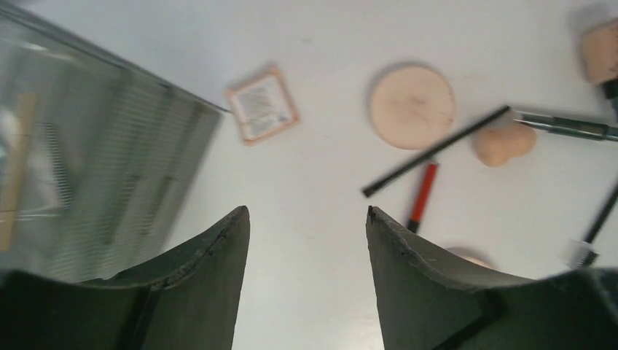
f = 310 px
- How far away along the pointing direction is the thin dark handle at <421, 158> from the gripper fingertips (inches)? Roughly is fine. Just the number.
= 6
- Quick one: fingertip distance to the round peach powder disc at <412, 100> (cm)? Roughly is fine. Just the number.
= 23
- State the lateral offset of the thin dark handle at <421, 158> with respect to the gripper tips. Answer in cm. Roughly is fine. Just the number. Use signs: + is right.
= 12
